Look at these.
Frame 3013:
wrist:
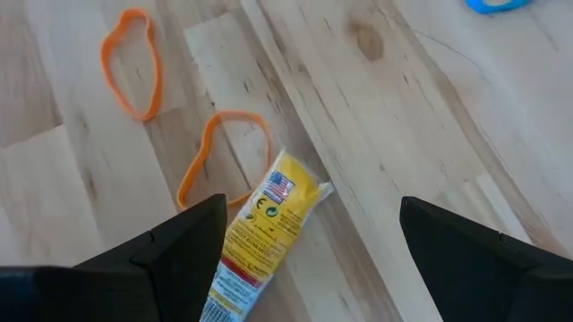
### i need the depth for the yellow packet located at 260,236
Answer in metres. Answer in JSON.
{"value_m": 0.142}

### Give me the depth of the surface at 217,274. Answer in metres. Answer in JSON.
{"value_m": 0.140}

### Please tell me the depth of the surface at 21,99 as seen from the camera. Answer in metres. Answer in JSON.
{"value_m": 0.178}

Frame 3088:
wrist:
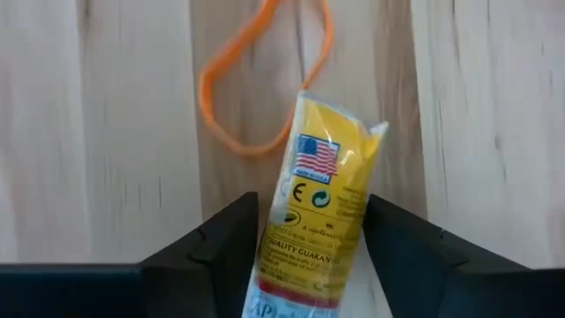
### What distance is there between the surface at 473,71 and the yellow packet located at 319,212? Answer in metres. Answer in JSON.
{"value_m": 0.086}

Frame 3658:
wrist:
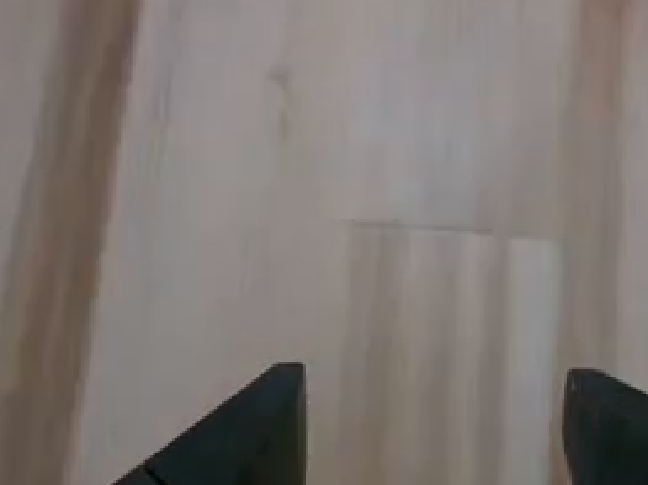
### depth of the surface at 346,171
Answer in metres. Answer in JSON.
{"value_m": 0.157}

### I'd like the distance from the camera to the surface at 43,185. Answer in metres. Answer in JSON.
{"value_m": 0.162}

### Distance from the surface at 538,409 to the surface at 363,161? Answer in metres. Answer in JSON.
{"value_m": 0.058}

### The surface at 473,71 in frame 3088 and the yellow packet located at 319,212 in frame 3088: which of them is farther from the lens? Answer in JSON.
{"value": "surface at 473,71 in frame 3088"}

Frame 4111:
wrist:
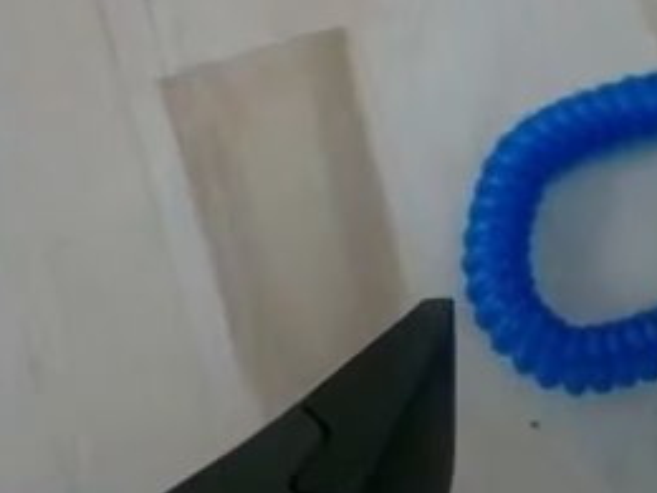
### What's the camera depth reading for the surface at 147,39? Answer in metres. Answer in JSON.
{"value_m": 0.140}

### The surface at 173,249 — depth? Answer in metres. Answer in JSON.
{"value_m": 0.134}

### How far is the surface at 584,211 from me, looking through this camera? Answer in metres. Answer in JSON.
{"value_m": 0.128}

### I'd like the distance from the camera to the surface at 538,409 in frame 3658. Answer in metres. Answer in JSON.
{"value_m": 0.144}

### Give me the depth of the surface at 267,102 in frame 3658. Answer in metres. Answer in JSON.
{"value_m": 0.161}

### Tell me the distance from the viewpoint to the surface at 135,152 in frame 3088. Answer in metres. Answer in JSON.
{"value_m": 0.110}

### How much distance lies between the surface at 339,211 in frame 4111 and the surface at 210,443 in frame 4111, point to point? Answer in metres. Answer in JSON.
{"value_m": 0.040}

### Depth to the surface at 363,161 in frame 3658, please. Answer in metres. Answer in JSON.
{"value_m": 0.157}

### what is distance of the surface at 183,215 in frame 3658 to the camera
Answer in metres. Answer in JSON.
{"value_m": 0.158}

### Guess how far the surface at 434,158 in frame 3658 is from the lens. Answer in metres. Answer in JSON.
{"value_m": 0.156}

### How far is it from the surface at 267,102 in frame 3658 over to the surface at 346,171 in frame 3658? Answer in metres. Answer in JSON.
{"value_m": 0.021}

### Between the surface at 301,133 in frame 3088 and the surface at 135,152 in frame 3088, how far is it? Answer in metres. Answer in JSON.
{"value_m": 0.066}

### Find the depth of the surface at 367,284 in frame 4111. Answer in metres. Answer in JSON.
{"value_m": 0.130}

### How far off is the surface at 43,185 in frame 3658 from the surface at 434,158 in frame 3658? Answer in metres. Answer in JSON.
{"value_m": 0.078}

